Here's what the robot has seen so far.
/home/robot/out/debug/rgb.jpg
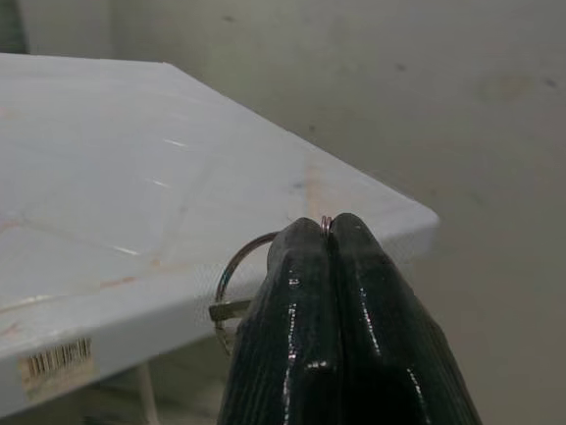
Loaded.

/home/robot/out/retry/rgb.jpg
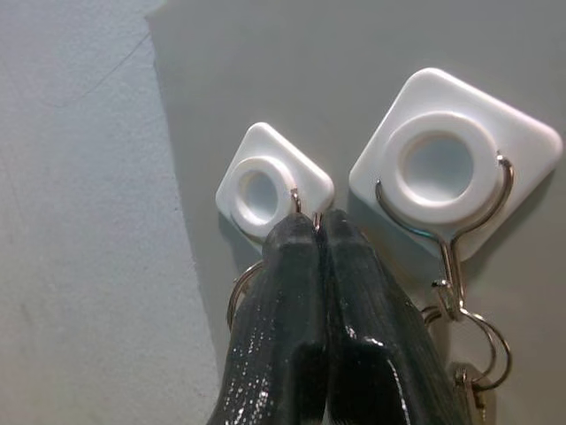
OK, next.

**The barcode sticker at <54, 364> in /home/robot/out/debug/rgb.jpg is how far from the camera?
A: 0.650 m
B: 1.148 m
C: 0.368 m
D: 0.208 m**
D

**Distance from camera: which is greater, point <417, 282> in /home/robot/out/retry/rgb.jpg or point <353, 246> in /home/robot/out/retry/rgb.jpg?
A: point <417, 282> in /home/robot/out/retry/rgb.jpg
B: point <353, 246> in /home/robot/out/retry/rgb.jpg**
A

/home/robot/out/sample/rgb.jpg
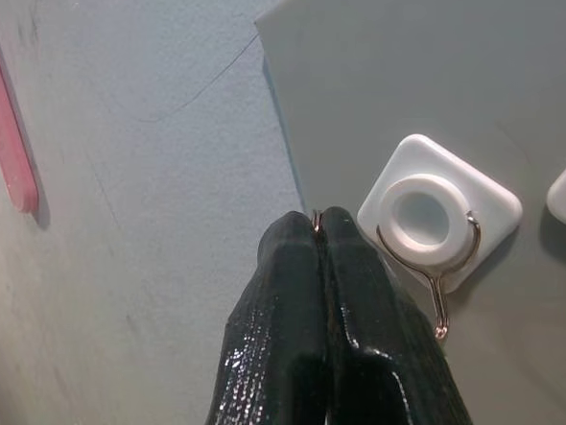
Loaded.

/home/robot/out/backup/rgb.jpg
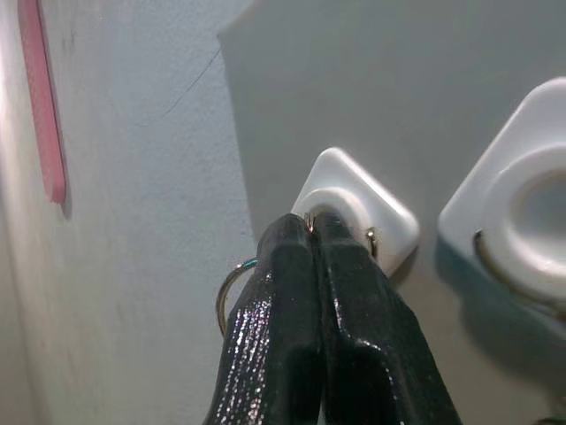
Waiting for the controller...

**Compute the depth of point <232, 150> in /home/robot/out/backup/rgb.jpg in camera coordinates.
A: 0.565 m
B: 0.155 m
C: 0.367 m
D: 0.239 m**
B

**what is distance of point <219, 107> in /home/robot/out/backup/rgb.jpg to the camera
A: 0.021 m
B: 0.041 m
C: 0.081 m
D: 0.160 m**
D

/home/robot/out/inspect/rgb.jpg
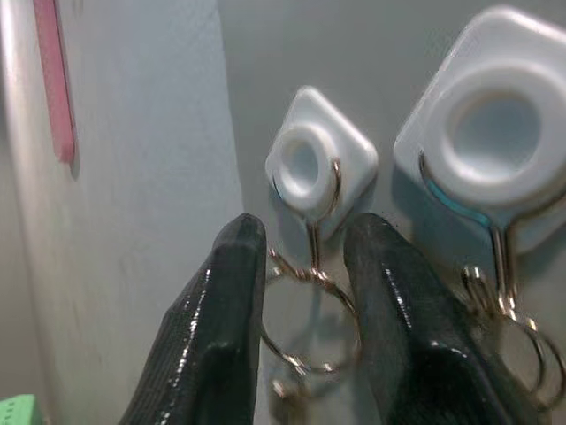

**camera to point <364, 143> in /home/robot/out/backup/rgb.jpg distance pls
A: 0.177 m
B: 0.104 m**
B

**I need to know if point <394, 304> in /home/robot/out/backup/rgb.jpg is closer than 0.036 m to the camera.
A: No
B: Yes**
A

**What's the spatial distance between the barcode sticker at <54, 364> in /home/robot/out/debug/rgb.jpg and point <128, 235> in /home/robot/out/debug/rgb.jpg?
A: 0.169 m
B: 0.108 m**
B

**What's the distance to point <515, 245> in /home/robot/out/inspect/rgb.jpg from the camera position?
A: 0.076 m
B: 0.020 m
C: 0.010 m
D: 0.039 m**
A

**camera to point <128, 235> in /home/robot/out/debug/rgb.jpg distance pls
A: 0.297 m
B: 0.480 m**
A

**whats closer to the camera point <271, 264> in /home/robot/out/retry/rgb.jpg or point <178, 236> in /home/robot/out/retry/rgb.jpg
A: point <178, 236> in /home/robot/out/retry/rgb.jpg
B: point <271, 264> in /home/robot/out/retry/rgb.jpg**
B

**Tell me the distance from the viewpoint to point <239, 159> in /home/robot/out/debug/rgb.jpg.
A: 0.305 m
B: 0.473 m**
B

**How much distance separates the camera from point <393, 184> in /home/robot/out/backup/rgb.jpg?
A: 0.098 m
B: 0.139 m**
A

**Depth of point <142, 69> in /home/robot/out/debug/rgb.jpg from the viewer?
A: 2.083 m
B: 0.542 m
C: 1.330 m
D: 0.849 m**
D

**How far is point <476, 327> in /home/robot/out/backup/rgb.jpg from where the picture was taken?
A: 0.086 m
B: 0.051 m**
A

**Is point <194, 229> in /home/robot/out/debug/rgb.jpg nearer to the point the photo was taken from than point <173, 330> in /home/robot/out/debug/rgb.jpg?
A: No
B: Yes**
A

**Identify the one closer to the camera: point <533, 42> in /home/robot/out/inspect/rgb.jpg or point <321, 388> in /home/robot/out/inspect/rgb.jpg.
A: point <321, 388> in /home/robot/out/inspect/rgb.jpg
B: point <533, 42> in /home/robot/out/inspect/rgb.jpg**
B

